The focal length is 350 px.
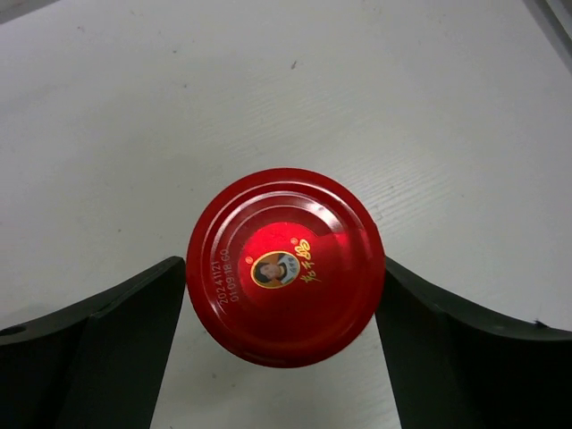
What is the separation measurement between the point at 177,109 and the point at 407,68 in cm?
18.1

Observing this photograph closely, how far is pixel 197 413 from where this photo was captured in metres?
0.234

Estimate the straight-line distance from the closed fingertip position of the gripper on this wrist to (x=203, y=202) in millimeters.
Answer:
127

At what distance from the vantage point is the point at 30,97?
0.908ft

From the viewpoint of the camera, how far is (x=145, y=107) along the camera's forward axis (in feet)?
0.893

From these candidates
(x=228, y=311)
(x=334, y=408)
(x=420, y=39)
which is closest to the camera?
(x=228, y=311)

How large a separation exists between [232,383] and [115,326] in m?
0.172

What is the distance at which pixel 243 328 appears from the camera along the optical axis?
11.3 cm

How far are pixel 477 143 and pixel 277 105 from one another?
15.3 centimetres

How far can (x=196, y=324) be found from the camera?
24.4 centimetres

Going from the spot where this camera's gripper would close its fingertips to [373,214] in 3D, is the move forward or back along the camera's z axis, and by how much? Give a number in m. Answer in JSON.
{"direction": "forward", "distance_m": 0.104}

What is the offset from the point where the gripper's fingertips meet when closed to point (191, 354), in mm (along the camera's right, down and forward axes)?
(-61, 75, 91)

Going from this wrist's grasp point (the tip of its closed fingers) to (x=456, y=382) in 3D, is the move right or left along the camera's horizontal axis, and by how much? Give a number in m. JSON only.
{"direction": "right", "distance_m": 0.038}

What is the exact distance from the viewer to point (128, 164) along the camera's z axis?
0.869 ft

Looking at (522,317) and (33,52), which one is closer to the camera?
(522,317)

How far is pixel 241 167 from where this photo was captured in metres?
0.262

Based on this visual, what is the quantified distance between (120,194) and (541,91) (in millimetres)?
328

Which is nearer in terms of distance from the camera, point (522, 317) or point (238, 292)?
point (238, 292)

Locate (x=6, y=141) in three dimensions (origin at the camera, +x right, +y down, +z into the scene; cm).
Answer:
(-21.9, -5.9, 27.1)

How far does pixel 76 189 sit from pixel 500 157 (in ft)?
1.040

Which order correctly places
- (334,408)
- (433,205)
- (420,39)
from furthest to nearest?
(420,39), (433,205), (334,408)

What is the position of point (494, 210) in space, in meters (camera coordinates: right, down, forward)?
(0.149, -0.005, 0.251)

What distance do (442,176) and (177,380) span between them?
0.775 feet

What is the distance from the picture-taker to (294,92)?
0.887 feet

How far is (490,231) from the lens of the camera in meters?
0.249

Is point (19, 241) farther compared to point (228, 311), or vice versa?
point (19, 241)

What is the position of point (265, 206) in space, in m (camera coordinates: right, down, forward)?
(-0.007, -0.004, 0.118)
